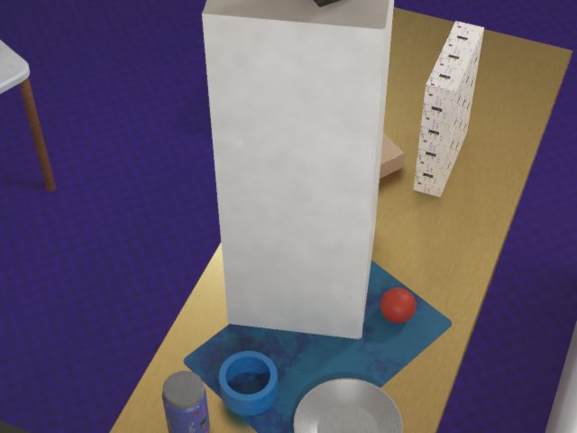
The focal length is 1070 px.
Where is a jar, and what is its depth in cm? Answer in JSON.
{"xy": [186, 403], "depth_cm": 167.5}
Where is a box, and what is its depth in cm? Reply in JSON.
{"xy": [447, 107], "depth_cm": 195.3}
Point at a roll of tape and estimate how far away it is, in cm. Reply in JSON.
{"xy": [245, 365], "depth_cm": 184.6}
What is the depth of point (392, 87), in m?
2.347
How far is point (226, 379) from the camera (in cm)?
182.2
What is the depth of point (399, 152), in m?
2.158
